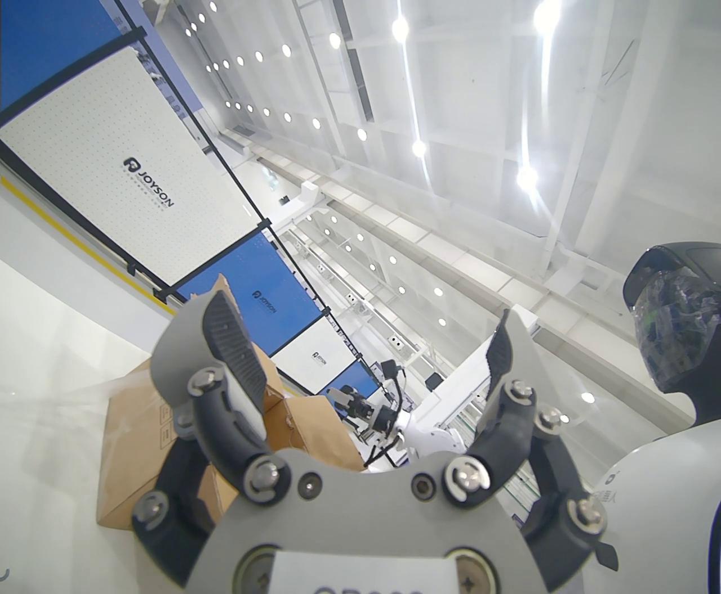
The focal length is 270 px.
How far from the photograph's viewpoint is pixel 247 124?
11028 mm

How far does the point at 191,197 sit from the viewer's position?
207.5 cm

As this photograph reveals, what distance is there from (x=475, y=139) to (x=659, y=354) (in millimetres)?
6490

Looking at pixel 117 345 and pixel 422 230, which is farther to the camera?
pixel 422 230

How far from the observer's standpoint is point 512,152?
17.201ft

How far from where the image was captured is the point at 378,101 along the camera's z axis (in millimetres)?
6600

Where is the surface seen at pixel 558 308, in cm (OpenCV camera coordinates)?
(469.3, 28.8, 651.9)

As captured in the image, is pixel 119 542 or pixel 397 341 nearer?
pixel 119 542

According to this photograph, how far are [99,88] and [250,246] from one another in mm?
1442

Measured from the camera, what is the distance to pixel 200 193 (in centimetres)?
209.3

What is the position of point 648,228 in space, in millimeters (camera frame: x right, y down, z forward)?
(4765, -1173, 4218)

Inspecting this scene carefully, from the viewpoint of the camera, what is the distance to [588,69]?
10.999ft

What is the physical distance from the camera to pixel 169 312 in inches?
91.08

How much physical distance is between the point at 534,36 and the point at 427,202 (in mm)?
4241

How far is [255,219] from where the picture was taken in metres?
2.46

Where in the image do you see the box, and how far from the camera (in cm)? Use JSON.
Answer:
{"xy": [139, 440], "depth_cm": 33.2}

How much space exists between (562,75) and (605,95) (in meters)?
0.73

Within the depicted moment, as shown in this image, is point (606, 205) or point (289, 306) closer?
point (289, 306)
